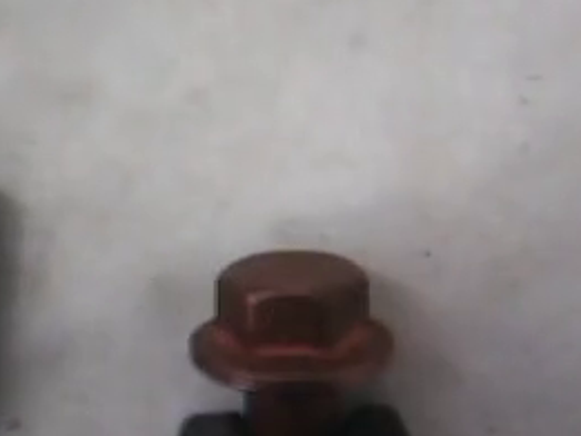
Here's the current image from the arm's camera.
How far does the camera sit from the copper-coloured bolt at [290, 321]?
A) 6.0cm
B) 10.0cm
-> B
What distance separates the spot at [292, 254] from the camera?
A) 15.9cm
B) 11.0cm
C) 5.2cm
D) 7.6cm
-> B
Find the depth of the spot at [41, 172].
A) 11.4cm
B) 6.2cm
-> A
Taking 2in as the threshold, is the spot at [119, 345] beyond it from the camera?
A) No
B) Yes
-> B
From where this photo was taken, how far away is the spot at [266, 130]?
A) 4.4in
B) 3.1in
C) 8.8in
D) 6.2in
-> A
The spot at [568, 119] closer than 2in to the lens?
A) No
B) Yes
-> A
